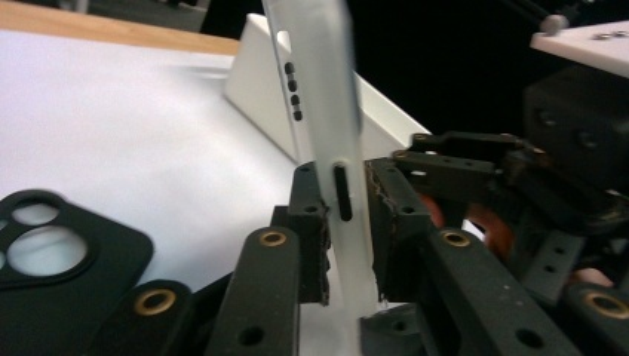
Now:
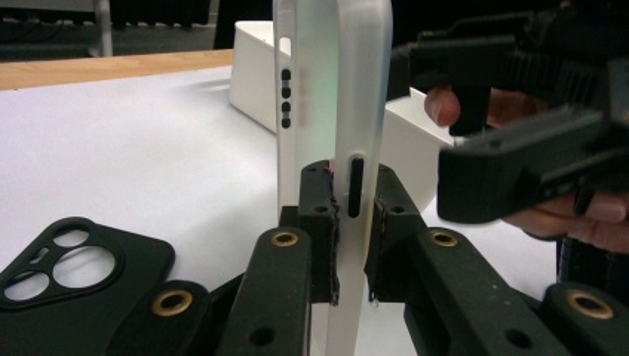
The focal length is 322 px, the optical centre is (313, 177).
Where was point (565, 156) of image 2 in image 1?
moved
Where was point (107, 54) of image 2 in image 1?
[81, 10]
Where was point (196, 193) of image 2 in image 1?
[181, 184]
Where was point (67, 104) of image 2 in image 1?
[44, 58]
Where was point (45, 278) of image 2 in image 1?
[1, 258]
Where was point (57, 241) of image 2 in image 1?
[17, 214]
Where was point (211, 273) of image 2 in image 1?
[191, 275]
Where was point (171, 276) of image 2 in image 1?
[150, 273]
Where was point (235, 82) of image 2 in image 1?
[233, 73]
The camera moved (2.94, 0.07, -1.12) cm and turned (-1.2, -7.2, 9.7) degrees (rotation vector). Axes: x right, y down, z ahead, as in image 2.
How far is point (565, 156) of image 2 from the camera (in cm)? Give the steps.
Match in image 1: it moved, so can't triangulate
Estimated depth ≈ 7.5 cm
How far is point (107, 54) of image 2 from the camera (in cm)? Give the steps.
Match in image 1: (81, 10)
Lens distortion: small
With the camera's turn undone = (81, 10) rotated by (1.2, 7.2, -9.7) degrees = (113, 51)
Parallax in x = 113 - 107 = 6 px, too small to triangulate
Estimated depth ≈ 154.6 cm
